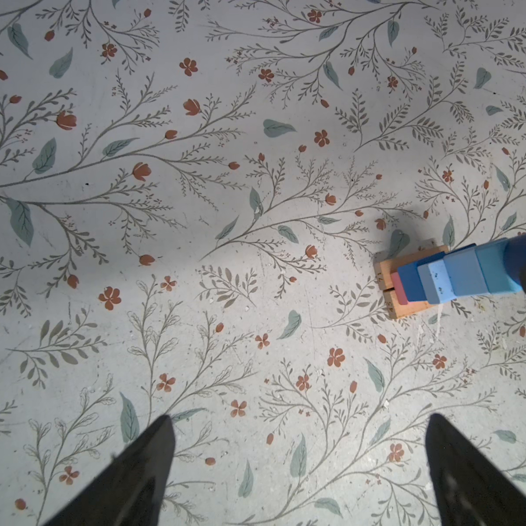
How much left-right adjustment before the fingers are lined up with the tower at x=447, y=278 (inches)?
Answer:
right 4.4
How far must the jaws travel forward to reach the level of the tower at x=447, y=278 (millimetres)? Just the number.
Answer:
129
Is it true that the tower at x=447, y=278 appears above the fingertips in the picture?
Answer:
yes
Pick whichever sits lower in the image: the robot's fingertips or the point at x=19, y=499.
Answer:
the point at x=19, y=499
